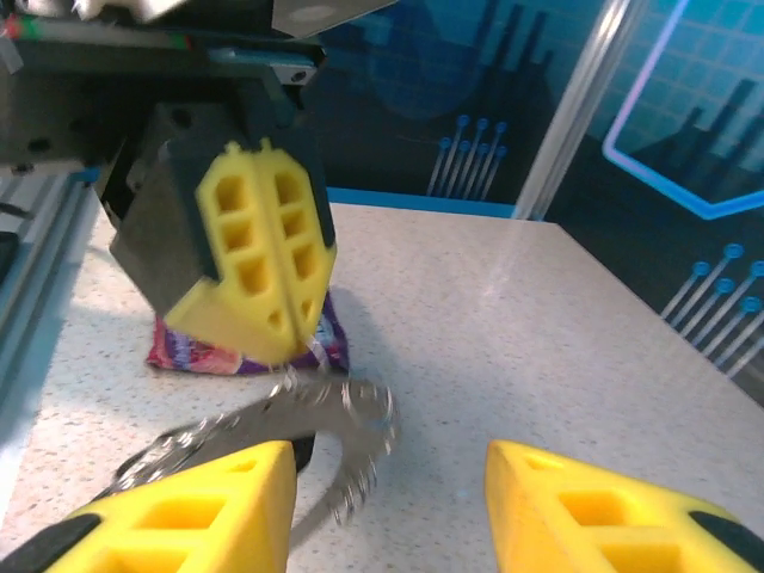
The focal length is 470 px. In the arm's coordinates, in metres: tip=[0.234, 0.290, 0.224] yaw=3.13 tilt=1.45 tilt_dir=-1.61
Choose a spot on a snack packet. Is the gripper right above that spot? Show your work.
Snack packet: pixel (173, 351)
Where the gripper would land: below the image
Error right in the image ~ -0.122 m
Error up in the image ~ 0.219 m
Image right, in the arm's axes = (cos(yaw), sin(yaw)) = (cos(3.13), sin(3.13)) = (-1.000, 0.012)
Image up, in the arm's axes = (-sin(yaw), cos(yaw)) = (-0.012, -1.000)
Move = error right * image right + error up * image up = -0.122 * (-1.000, 0.012) + 0.219 * (-0.012, -1.000) = (0.119, -0.220) m
Target = tip + move = (0.234, 0.290) + (0.119, -0.220) = (0.353, 0.070) m
Length of the move = sqrt(0.119**2 + (-0.220)**2) = 0.250 m
Lined up (within 0.02 m)? 0.250 >= 0.02, so no
